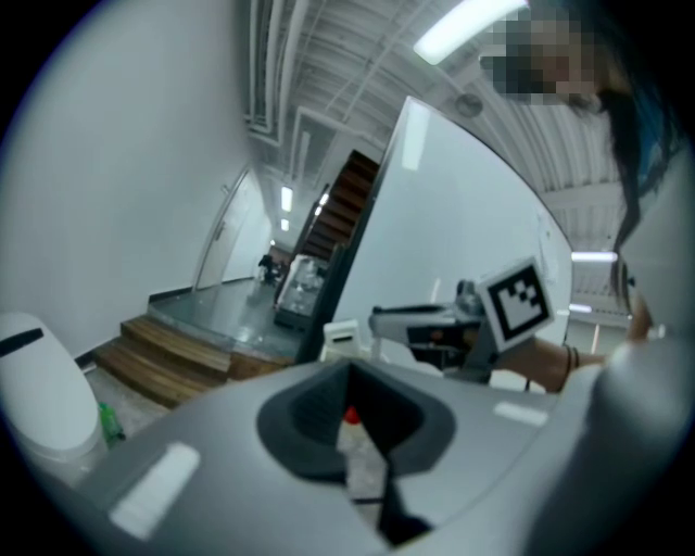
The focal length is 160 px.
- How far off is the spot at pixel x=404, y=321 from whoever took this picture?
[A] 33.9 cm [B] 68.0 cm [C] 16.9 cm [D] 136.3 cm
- [C] 16.9 cm
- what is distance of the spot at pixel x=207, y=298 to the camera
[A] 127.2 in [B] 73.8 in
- [B] 73.8 in
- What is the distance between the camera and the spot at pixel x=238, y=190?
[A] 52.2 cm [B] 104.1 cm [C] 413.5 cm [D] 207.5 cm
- [D] 207.5 cm
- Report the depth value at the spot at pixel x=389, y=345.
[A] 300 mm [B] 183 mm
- [A] 300 mm
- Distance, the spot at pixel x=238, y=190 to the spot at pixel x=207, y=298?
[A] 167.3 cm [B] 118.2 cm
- [A] 167.3 cm
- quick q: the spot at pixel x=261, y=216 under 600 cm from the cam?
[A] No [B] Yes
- [B] Yes
